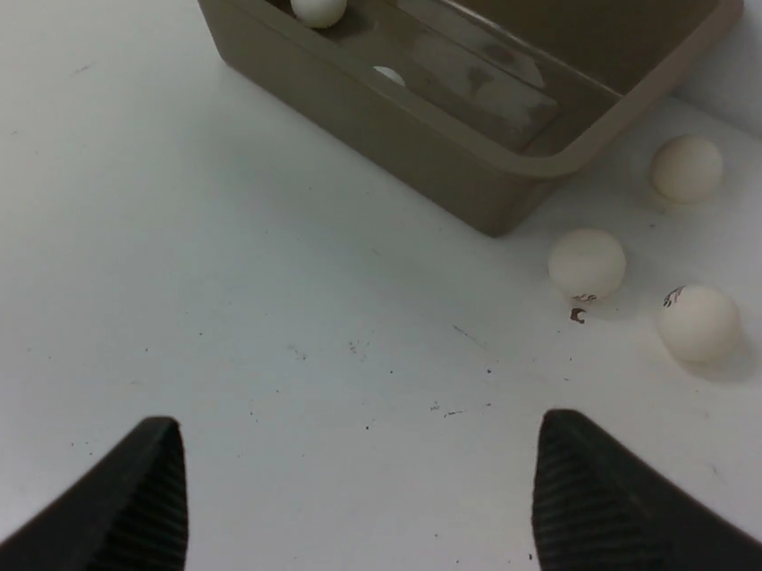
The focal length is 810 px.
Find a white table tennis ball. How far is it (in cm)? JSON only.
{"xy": [588, 255], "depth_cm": 43.1}
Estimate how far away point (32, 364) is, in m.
0.415
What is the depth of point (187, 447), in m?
0.391
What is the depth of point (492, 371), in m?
0.425
